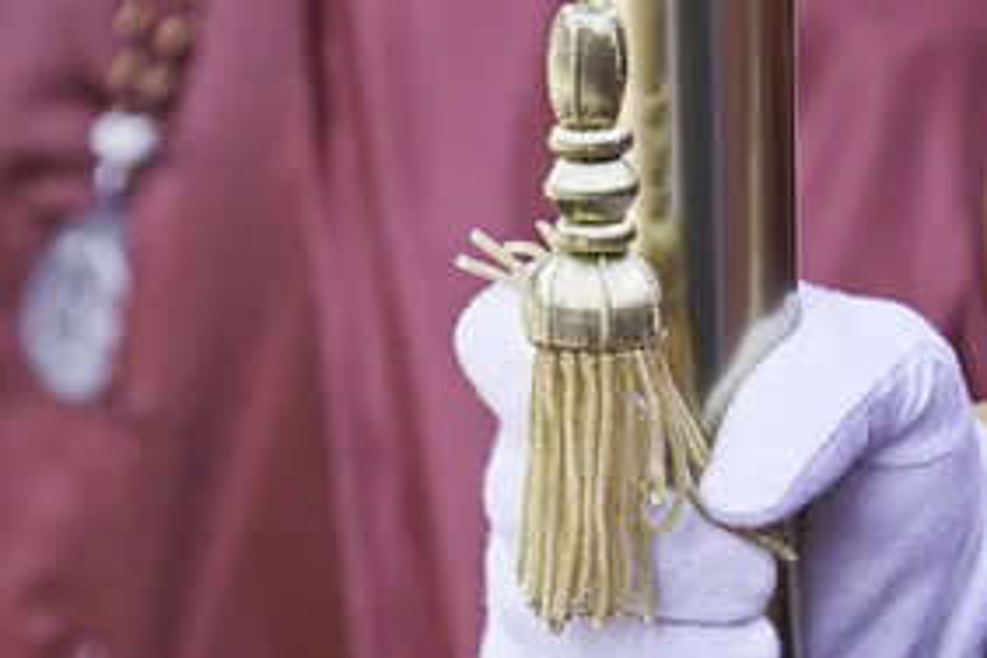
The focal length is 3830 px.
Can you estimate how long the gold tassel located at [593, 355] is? The physical length of the gold tassel located at [593, 355] comes to roughly 0.118 meters.
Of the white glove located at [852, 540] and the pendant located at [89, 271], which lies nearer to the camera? Of the white glove located at [852, 540] and the pendant located at [89, 271], the camera is closer to the white glove.
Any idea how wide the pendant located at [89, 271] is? The breadth of the pendant located at [89, 271] is about 0.027 meters.
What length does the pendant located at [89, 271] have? At its longest, the pendant located at [89, 271] measures roughly 0.084 meters.
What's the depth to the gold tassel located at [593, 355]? The gold tassel located at [593, 355] has a depth from the camera of 0.729 meters.
